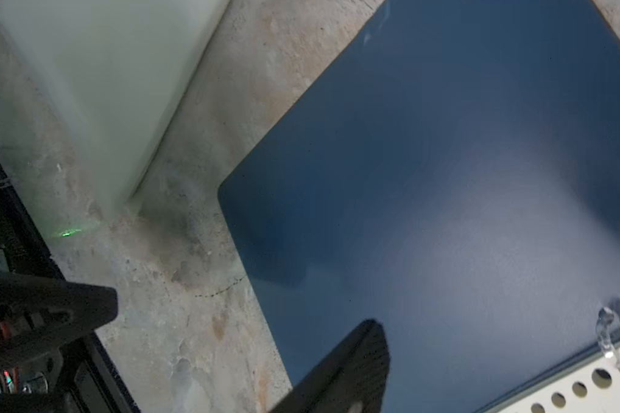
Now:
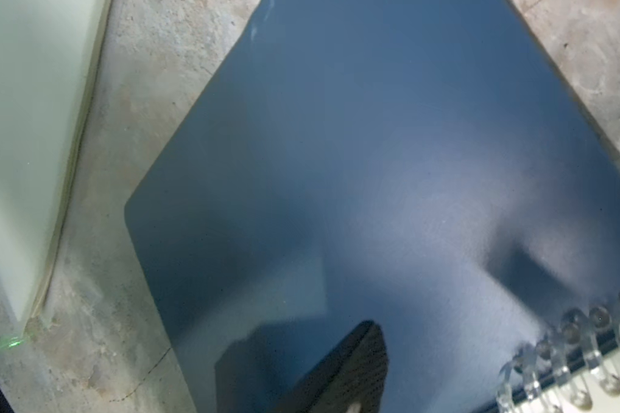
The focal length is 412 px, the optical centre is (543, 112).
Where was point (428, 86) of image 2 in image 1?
[609, 52]
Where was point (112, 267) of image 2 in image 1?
[223, 171]
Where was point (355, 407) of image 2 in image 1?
on the gripper
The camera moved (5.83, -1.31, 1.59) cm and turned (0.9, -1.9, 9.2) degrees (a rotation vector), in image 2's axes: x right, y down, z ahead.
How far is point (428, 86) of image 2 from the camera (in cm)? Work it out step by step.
Same point in image 1: (609, 52)
Lens distortion: small
With the camera's turn undone = (609, 52) rotated by (-0.9, 1.9, -9.2) degrees = (613, 47)
Parallax in x = 613 - 428 = 185 px
Pixels from centre = 613 - 543 = 70 px
Depth = (focal length * move right - pixels from centre * move ahead) / parallax = (412 * 5.83 - 70 * 1.59) / 185 = (2401.96 - 111.3) / 185 = 2290.66 / 185 = 12.4 cm
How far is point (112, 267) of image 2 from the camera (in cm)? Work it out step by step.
Same point in image 1: (223, 171)
Lens distortion: small, but non-square pixels can throw off triangulation
Depth by eye ~ 19.7 cm
